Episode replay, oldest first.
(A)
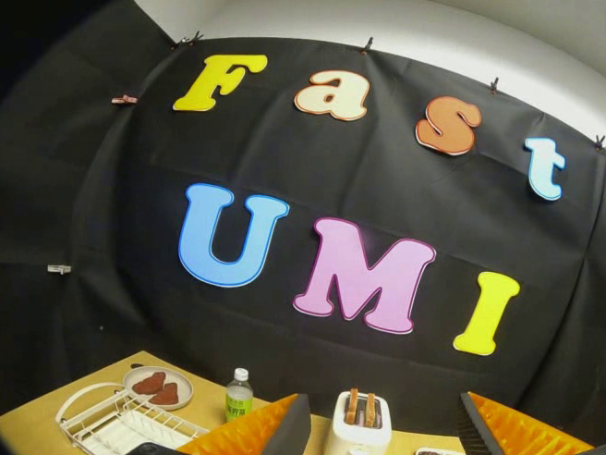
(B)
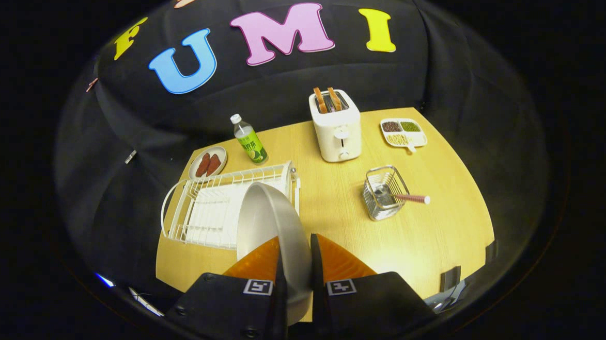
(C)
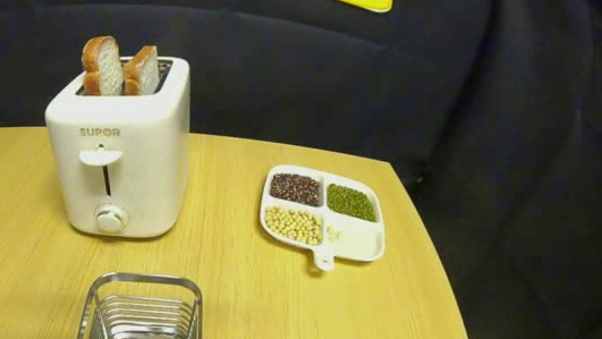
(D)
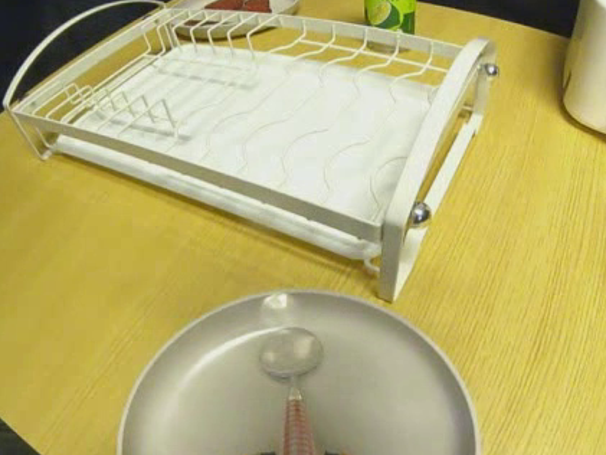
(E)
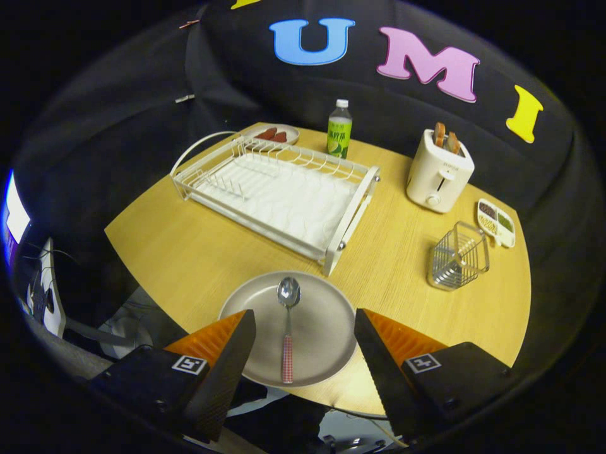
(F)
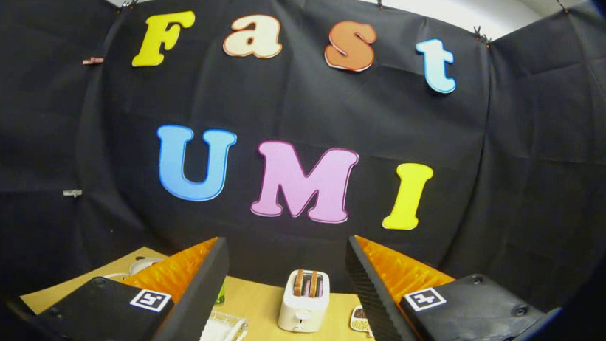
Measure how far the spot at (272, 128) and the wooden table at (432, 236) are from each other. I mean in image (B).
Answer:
77 centimetres
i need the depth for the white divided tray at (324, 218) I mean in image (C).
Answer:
43 centimetres
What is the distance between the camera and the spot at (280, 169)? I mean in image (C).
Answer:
50 centimetres
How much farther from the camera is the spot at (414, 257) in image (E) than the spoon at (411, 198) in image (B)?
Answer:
8 centimetres
